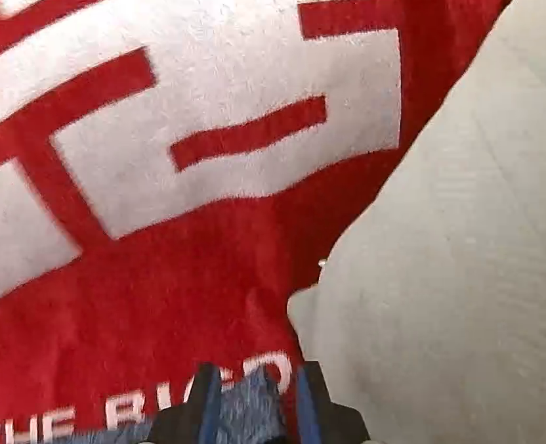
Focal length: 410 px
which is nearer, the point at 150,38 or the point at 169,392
the point at 150,38
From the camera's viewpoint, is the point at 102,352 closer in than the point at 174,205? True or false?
false
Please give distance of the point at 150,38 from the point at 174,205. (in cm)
around 9.2 cm
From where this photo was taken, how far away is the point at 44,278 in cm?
around 21.2 cm
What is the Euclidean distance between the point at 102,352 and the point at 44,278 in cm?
around 7.1 cm
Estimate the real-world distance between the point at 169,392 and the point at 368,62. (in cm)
around 22.7 cm
